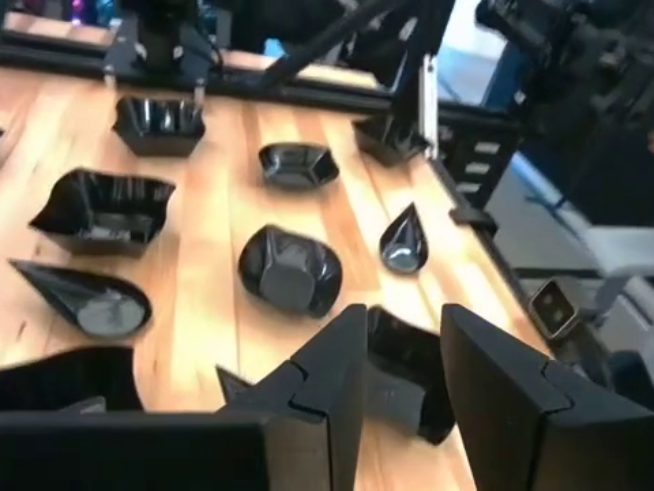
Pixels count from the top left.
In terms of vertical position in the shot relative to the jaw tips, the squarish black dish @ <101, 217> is further up.
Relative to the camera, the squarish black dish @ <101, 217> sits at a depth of 37.6 cm.
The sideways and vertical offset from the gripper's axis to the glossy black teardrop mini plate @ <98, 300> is 19.9 cm to the left and 8.3 cm down.
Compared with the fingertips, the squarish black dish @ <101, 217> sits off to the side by 23.8 cm to the left.
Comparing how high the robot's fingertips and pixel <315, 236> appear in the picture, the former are lower.
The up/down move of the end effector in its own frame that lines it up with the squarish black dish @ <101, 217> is 4.7 cm down.
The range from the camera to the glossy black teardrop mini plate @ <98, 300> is 30.8 cm.
